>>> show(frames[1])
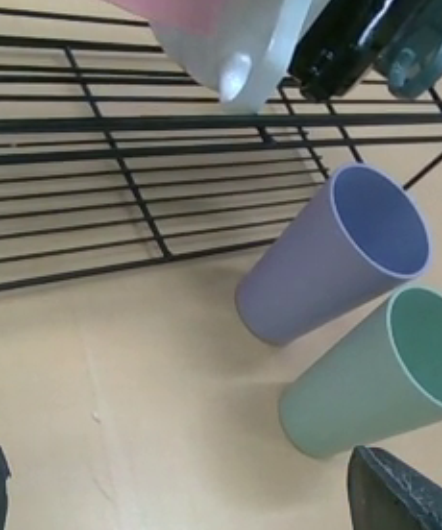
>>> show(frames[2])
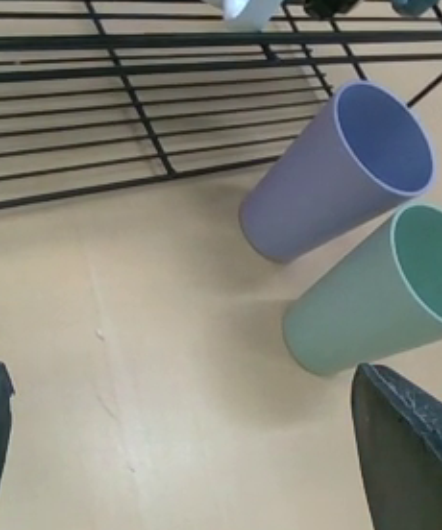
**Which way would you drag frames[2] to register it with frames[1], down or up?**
down

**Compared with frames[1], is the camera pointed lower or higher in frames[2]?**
lower

